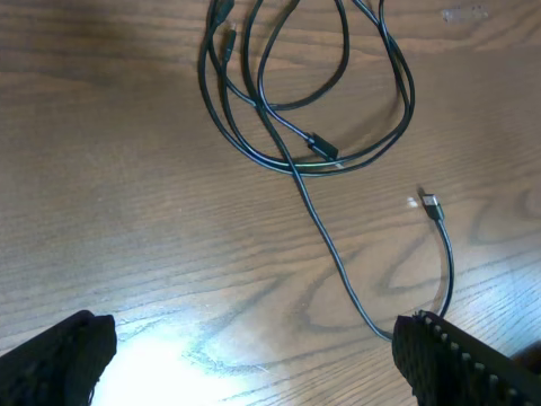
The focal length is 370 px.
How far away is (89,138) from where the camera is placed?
26.3 centimetres

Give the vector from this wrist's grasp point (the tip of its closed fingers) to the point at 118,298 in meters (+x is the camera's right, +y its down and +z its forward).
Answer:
(-0.107, 0.036, 0.169)

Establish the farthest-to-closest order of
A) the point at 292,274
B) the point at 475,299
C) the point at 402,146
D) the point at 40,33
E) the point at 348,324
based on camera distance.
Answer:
the point at 475,299, the point at 402,146, the point at 348,324, the point at 292,274, the point at 40,33

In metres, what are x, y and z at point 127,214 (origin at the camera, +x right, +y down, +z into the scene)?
(-0.107, 0.009, 0.271)

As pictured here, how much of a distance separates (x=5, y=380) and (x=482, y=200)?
486mm

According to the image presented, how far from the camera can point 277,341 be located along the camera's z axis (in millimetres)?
317

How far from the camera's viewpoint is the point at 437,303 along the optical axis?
1.314 ft

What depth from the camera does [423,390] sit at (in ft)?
0.31

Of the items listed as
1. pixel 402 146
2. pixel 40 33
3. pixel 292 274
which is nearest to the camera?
pixel 40 33

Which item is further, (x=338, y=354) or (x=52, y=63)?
(x=338, y=354)

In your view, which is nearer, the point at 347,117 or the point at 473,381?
the point at 473,381

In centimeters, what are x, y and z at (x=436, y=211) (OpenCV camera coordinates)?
(17.7, 0.9, 39.6)

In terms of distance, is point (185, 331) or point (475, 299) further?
point (475, 299)

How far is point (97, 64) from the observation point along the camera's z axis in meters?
0.27

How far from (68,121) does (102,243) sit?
0.09m

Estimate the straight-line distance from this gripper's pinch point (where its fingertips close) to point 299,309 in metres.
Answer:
0.24

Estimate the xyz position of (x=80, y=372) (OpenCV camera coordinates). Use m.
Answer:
(-0.046, 0.041, 0.085)

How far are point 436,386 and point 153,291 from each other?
230mm

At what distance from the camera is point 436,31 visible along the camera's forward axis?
42.8 centimetres

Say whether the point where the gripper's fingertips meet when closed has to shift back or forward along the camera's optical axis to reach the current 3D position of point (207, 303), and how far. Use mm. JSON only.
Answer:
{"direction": "forward", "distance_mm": 198}

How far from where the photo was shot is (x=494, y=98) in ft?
1.52

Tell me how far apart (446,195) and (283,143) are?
21.3 centimetres

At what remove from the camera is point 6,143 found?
0.24 metres

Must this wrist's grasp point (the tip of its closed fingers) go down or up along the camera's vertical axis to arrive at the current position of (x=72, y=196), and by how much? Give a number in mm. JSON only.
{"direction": "up", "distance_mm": 38}

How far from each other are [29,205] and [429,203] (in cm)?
36.8

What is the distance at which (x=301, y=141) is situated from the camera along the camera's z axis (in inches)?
13.40

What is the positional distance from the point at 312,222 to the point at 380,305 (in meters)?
0.11
